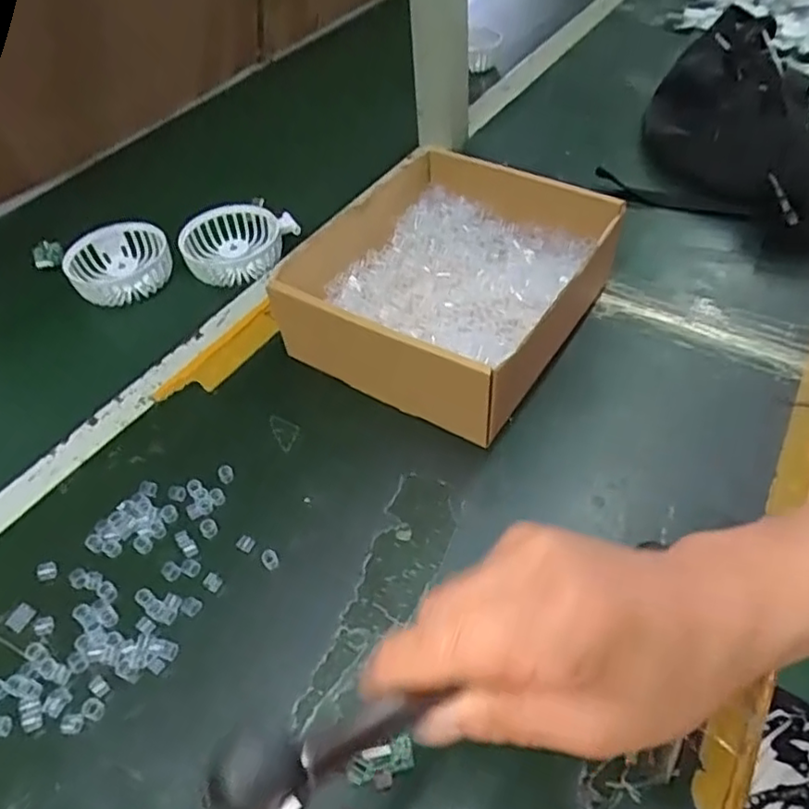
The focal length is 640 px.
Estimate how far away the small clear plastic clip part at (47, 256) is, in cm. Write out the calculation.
Edges: (32, 254), (63, 254)
Physical span ≈ 3.0 cm
Span in pixels = 63 - 32 = 31 px
Distance from the camera = focal length × physical span / span in pixels = 640 × 3.0 / 31 = 61.9 cm
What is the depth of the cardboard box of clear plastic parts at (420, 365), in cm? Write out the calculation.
Edges: (326, 222), (569, 337)
Physical span ≈ 19.8 cm
Span in pixels = √((569 - 326)² + (337 - 222)²) = 269 px
Distance from the camera = focal length × physical span / span in pixels = 640 × 19.8 / 269 = 47.1 cm
